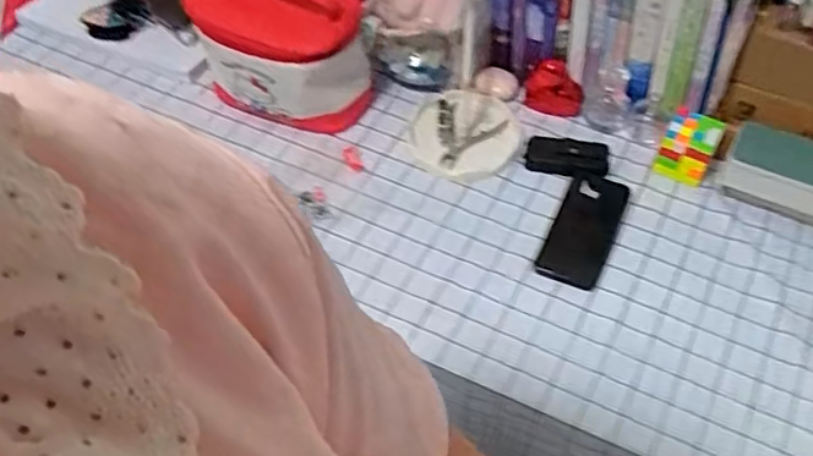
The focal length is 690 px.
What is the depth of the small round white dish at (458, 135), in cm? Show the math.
Opposite edges: (408, 136), (523, 136)
True span ≈ 14.9 cm
Apparent span = 523 − 408 = 115 px
Depth = focal length × true span ÷ apparent span = 690 × 14.9 ÷ 115 = 89.4 cm
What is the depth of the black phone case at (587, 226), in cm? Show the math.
Opposite edges: (606, 178), (561, 283)
True span ≈ 13.7 cm
Apparent span = √((606 − 561)² + (283 − 178)²) = 114 px
Depth = focal length × true span ÷ apparent span = 690 × 13.7 ÷ 114 = 82.9 cm
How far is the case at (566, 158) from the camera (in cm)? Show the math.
Opposite edges: (523, 155), (609, 160)
True span ≈ 11.0 cm
Apparent span = √((609 − 523)² + (160 − 155)²) = 86 px
Depth = focal length × true span ÷ apparent span = 690 × 11.0 ÷ 86 = 88.3 cm
